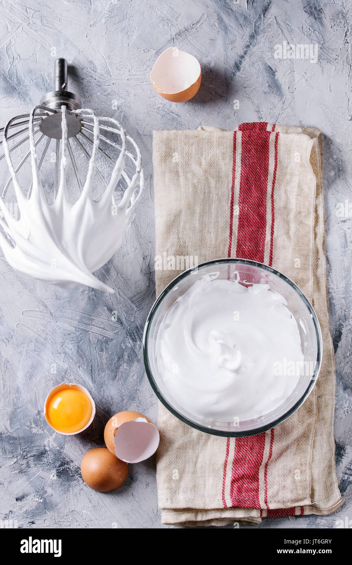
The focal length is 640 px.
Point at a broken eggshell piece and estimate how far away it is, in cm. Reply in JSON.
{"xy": [176, 75], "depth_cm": 60.0}
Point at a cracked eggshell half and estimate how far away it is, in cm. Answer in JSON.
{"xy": [131, 436], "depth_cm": 55.9}
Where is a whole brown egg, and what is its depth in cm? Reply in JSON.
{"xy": [103, 470], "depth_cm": 55.6}
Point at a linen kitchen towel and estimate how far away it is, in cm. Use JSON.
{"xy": [274, 233], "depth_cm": 57.9}
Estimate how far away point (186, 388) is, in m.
0.545
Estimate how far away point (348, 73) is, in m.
0.606
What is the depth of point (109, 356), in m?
0.593
